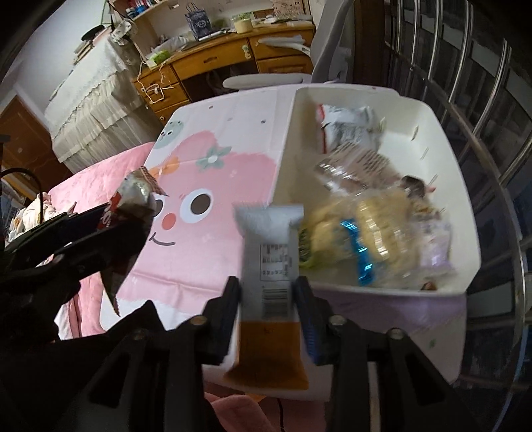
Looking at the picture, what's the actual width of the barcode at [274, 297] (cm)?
Around 1.5 cm
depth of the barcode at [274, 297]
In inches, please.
Around 4.5 in
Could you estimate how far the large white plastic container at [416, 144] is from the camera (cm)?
Around 28.8 cm
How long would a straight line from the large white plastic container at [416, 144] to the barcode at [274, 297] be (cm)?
Around 38.9 cm
